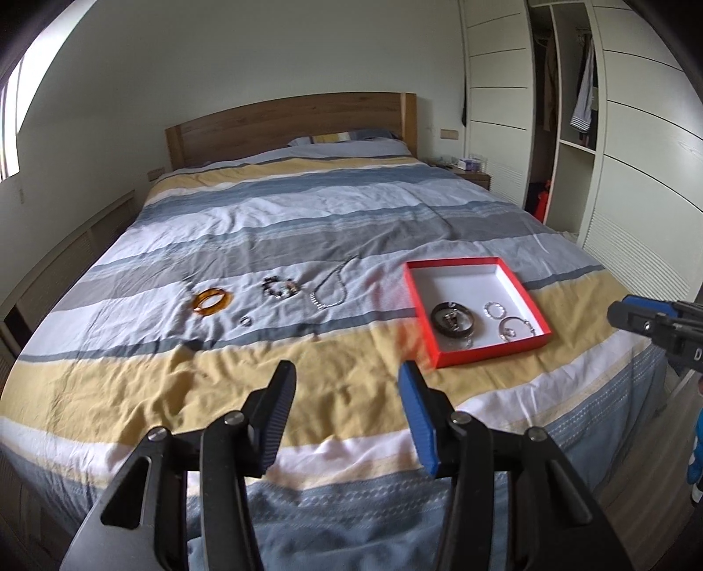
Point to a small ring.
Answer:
(246, 322)

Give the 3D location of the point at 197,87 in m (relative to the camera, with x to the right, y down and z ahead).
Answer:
(-1.077, -1.488, 1.260)

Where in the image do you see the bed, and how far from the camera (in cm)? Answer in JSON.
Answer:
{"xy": [308, 229], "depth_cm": 70.7}

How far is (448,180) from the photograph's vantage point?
3.495 ft

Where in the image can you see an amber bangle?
(212, 301)

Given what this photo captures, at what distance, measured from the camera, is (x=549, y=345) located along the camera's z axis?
0.35 meters

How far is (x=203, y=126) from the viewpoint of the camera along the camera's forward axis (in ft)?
4.73

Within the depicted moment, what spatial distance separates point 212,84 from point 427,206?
70.10 inches

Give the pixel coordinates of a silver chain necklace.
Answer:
(332, 292)

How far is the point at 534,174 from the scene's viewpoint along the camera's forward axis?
1.33m

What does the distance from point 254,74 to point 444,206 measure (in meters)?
1.66

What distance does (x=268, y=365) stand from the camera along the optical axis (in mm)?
347

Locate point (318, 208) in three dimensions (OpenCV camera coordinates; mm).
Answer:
(-96, -280, 837)

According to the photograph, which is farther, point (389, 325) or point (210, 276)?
point (210, 276)

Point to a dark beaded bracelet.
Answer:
(281,288)

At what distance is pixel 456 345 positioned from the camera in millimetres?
374

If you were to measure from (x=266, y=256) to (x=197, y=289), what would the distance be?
0.571ft

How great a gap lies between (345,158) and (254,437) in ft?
5.36

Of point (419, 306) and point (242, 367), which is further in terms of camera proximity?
point (419, 306)

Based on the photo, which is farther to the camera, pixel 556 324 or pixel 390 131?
pixel 390 131

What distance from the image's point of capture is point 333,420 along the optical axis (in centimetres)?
28.8

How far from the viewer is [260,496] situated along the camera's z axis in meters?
0.19
